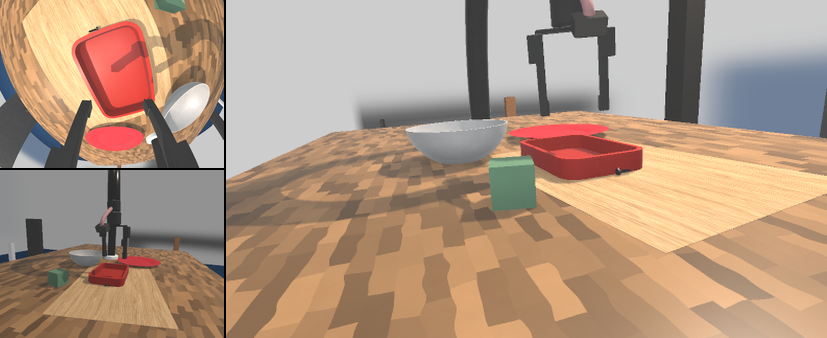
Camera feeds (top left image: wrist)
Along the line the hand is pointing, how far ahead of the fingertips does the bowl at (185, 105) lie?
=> Something like 6.3 cm.
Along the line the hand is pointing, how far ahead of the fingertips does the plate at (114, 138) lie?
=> Something like 8.1 cm.
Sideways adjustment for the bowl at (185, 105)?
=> I'd say 24.9 cm right.
